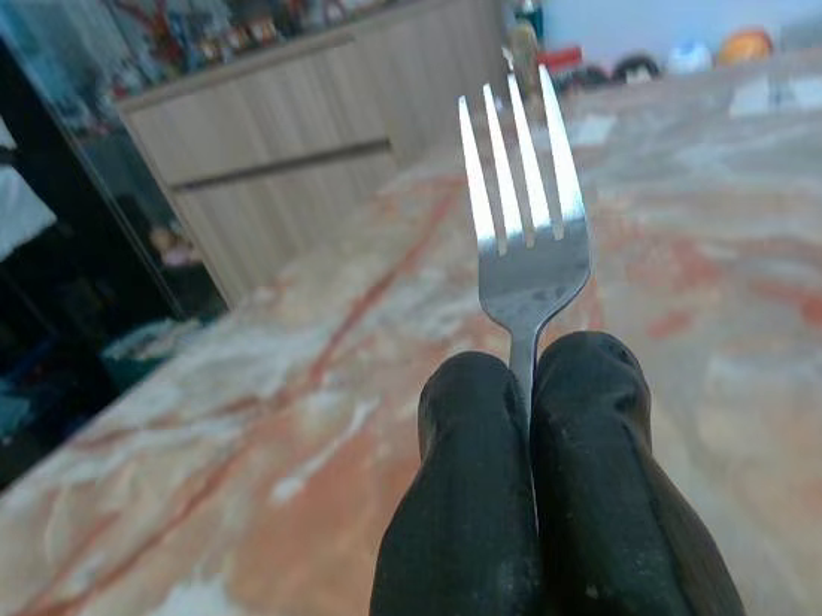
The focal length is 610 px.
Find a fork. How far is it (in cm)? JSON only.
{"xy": [528, 279], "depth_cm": 12.0}
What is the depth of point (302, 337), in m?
0.414
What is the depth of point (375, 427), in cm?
30.5
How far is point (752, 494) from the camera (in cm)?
21.3
